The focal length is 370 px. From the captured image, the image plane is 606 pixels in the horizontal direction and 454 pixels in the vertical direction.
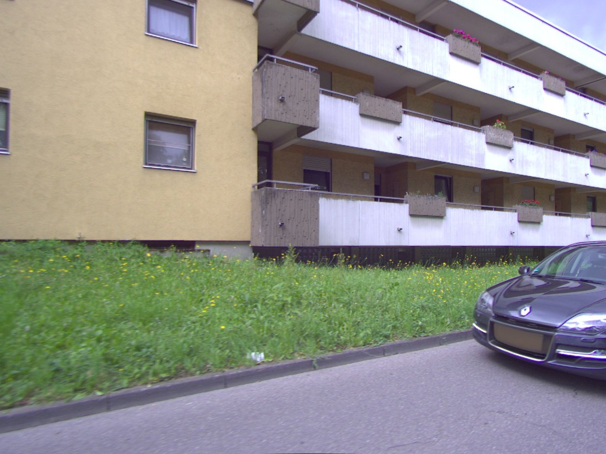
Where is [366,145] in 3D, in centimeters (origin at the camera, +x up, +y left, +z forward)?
(230, -188, 1094)

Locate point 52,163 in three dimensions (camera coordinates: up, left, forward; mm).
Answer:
(1144, 4702, 7145)

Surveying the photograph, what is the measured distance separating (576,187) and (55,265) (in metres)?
22.7

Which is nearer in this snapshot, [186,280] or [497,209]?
[186,280]

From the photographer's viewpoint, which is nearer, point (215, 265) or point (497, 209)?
point (215, 265)

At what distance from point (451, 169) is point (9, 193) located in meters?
13.9

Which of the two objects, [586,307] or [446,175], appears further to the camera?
[446,175]

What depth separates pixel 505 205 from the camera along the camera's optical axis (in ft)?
54.6

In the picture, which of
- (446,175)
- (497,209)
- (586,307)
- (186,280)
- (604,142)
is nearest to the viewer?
(586,307)

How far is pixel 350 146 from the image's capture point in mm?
11964

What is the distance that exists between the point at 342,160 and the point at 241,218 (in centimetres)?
475

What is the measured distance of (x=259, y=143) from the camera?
38.1 feet

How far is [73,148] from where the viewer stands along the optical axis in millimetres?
7296

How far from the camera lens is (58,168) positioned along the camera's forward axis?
23.6ft

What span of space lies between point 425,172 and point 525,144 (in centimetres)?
460

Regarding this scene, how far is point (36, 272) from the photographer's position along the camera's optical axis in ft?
18.6

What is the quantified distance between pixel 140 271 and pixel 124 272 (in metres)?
0.25

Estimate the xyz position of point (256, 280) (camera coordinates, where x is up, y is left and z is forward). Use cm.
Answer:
(-89, 80, 648)

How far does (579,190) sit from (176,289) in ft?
73.3

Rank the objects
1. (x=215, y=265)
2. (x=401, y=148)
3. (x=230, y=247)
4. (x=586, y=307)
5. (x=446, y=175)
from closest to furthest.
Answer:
(x=586, y=307)
(x=215, y=265)
(x=230, y=247)
(x=401, y=148)
(x=446, y=175)

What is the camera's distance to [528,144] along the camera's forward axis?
591 inches

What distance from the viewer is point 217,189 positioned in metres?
8.62

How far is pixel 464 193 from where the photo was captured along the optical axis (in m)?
15.3
